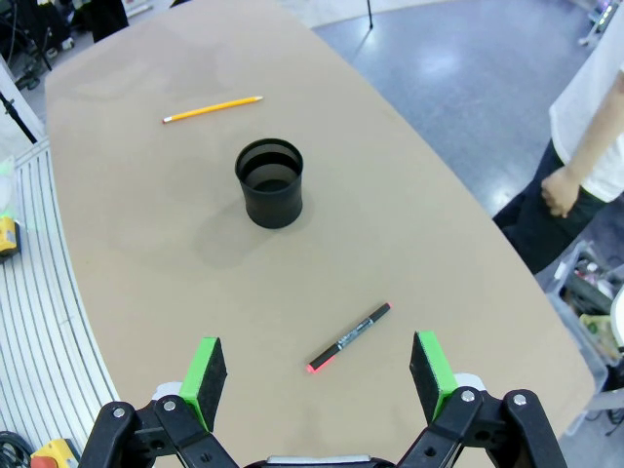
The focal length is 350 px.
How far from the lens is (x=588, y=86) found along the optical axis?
558mm

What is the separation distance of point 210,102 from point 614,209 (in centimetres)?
242.2

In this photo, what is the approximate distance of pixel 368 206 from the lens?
0.511 metres

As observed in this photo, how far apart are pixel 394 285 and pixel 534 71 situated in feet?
9.108

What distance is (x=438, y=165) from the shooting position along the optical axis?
1.788 ft

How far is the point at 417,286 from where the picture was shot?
0.467 meters

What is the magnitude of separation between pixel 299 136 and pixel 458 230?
0.959 feet

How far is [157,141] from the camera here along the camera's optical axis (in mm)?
549

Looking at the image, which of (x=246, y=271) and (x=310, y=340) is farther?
(x=246, y=271)

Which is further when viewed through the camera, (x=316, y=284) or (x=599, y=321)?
(x=599, y=321)

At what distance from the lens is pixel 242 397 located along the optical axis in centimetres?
40.4

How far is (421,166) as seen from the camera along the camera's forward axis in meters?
0.543

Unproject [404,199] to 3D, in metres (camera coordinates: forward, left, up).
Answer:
(0.518, -0.139, 0.067)

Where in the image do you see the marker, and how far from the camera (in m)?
(350,336), 0.428 m

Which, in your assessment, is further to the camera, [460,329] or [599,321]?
[599,321]

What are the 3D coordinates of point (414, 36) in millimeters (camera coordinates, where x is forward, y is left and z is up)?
(2191, -751, 1511)

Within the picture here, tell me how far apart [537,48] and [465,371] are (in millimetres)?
3260

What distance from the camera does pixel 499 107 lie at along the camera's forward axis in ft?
6.373
